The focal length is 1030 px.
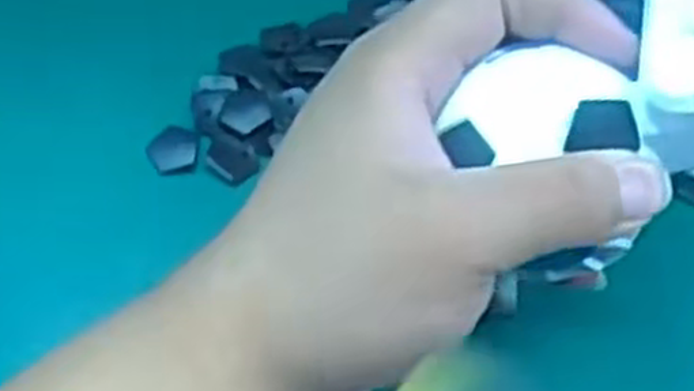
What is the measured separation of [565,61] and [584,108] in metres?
0.022

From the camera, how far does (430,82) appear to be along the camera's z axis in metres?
0.274

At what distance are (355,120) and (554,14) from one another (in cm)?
6.3

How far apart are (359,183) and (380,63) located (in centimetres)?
3.8

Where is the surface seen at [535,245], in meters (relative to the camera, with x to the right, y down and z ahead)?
(0.042, 0.011, 0.248)

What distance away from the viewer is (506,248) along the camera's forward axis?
0.245 m

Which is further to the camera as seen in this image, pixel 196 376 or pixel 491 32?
pixel 491 32

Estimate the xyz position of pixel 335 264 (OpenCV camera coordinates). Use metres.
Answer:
(-0.003, 0.016, 0.244)

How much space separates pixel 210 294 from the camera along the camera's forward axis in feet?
0.847

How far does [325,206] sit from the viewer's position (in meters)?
0.252

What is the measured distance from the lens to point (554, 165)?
247 mm

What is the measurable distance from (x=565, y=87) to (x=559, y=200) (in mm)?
44

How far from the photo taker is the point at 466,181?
0.242m

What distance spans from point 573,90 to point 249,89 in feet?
0.455

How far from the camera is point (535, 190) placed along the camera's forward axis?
246mm

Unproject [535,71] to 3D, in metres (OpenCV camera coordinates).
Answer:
(0.049, -0.033, 0.285)

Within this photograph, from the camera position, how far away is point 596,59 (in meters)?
0.282

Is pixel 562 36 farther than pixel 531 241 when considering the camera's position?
Yes

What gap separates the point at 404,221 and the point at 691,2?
0.093 meters

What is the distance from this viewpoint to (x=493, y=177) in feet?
0.798
